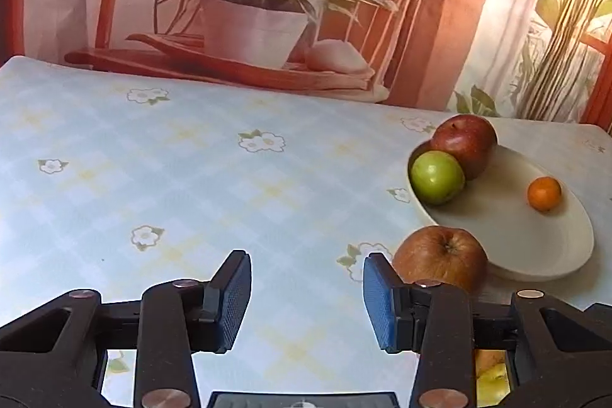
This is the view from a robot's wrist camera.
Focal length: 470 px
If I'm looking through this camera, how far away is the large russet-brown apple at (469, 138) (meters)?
About 0.411 meters from the camera.
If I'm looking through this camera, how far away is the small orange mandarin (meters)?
About 0.415 meters from the camera.
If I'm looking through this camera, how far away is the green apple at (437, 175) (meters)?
About 0.384 meters from the camera.
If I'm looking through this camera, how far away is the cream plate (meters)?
About 0.379 meters from the camera.
